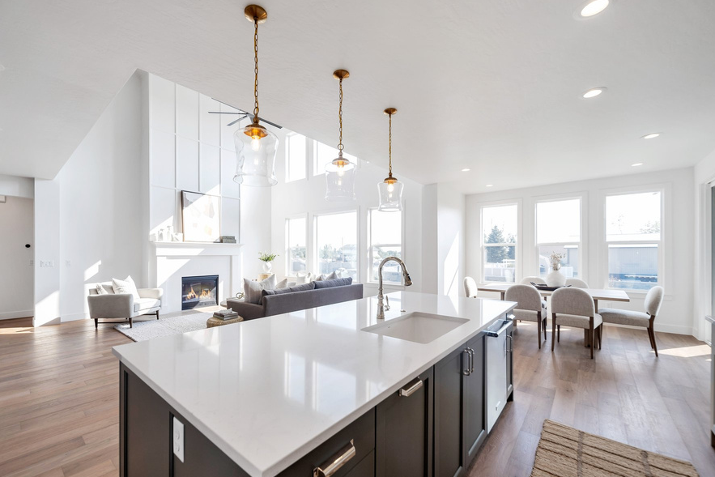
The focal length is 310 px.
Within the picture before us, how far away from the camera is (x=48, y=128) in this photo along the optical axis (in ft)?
10.2

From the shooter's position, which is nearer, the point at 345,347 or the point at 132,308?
the point at 345,347

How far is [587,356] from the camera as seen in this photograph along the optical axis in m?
3.98

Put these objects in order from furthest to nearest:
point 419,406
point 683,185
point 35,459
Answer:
point 683,185 → point 35,459 → point 419,406

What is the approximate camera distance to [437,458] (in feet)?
4.39

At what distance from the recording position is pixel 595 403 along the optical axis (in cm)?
273

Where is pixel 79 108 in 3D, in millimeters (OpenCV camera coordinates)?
(-2489, -1157, 2678)

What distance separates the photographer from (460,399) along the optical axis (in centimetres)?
158

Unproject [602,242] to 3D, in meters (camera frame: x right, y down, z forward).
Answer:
(4.16, 0.10, 5.68)

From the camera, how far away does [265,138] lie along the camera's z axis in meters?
2.05

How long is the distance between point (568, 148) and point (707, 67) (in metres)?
1.70

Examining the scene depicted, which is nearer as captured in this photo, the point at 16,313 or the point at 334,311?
the point at 334,311

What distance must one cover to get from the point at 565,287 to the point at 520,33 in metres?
3.32

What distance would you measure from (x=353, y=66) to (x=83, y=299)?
6.60 metres

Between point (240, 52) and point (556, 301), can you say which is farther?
point (556, 301)

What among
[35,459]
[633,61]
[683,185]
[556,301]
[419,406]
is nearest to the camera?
[419,406]

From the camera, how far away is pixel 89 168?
5.78m

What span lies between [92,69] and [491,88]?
2899mm

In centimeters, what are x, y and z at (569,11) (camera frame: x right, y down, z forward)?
(109, -117, 178)

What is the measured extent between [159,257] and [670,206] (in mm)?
9004

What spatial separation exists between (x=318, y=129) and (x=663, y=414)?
384 cm

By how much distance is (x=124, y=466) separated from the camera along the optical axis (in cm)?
126

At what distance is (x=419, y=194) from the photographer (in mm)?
6422
